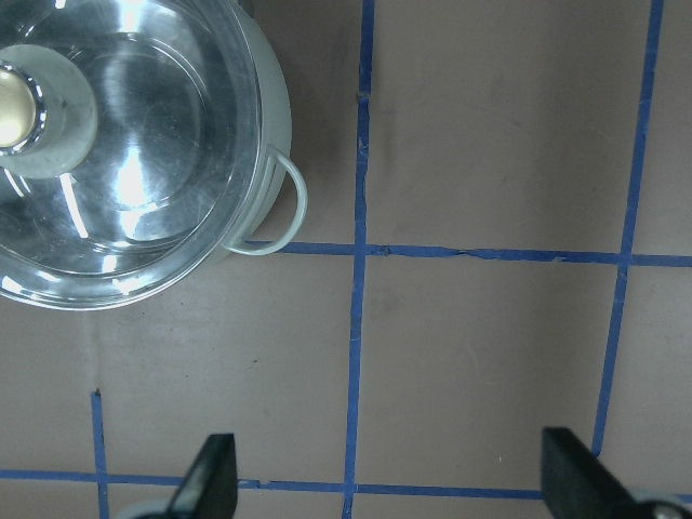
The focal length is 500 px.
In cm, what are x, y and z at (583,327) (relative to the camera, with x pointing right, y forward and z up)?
(21.2, 45.9, -6.5)

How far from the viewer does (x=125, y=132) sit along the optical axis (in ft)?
1.235

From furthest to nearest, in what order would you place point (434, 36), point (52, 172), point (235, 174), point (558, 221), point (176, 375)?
point (176, 375) → point (558, 221) → point (434, 36) → point (235, 174) → point (52, 172)

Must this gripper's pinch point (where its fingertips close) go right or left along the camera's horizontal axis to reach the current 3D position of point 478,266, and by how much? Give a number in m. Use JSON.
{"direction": "right", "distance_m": 0.102}

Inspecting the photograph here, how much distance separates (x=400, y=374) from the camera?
0.470 metres

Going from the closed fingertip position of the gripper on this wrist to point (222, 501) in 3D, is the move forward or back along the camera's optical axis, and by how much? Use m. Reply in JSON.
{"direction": "back", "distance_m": 0.031}

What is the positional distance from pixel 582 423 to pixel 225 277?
0.364m

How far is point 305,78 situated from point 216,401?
30.8 cm

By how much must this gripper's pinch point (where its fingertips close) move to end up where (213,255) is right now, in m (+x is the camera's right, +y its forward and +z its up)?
(-0.098, 0.155, 0.060)

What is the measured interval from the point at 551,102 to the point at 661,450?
349mm

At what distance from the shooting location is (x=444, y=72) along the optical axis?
1.377ft

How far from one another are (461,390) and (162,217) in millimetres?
306

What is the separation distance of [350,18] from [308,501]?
0.449 meters

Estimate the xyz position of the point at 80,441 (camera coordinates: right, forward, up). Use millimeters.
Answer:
(-267, 489, -182)

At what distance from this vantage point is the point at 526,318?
458 mm

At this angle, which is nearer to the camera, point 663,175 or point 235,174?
point 235,174

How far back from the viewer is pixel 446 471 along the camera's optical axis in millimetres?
487

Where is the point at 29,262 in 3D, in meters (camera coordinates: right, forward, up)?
(-0.212, 0.327, -0.004)

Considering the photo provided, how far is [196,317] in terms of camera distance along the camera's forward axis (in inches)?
18.21

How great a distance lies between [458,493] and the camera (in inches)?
19.33

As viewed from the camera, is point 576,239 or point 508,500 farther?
point 508,500

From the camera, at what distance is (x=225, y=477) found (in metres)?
0.133

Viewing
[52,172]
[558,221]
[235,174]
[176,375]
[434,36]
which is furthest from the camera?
[176,375]

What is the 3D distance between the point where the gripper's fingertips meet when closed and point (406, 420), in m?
0.335

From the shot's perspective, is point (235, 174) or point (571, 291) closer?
point (235, 174)

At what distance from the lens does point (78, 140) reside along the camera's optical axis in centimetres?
26.7

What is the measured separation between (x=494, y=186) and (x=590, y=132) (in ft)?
0.302
